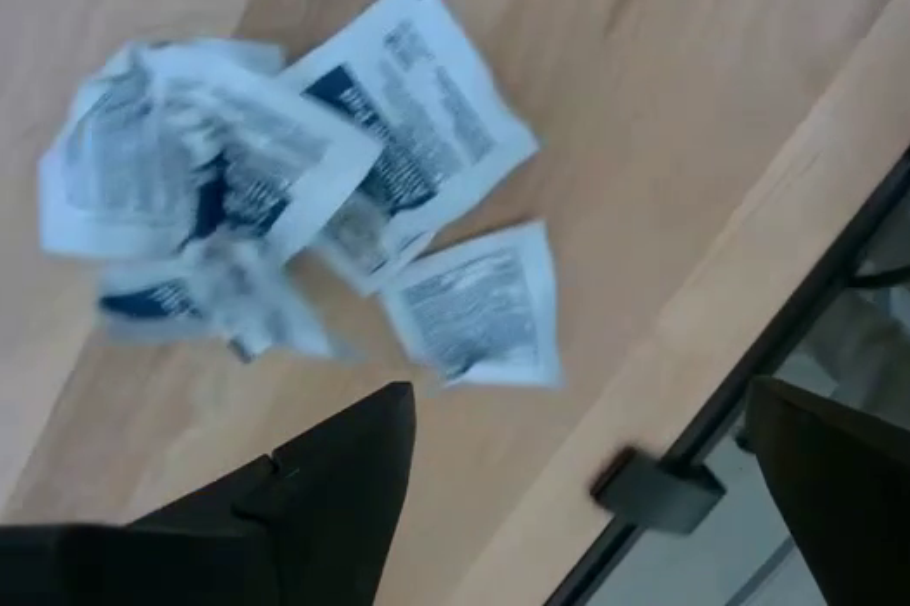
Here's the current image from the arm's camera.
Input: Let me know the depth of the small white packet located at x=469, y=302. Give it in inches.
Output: The small white packet located at x=469, y=302 sits about 6.0 in away.
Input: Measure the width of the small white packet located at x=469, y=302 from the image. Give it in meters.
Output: Something like 0.046 m.
